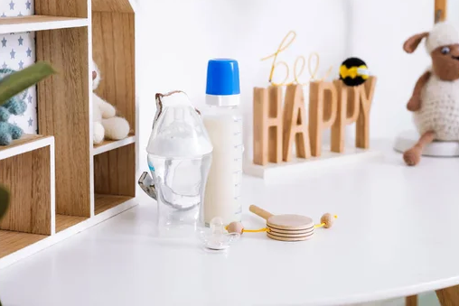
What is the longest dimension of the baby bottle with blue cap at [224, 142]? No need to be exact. roughly 0.2 m
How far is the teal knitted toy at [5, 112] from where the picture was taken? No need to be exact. roughly 1.3 m
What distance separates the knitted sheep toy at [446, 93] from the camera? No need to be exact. roughly 1.8 m
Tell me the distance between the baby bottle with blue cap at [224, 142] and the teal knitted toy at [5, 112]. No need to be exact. roughly 0.3 m
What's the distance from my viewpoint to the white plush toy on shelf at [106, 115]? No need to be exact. roughly 1.5 m
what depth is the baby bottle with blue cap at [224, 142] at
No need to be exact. roughly 1.4 m
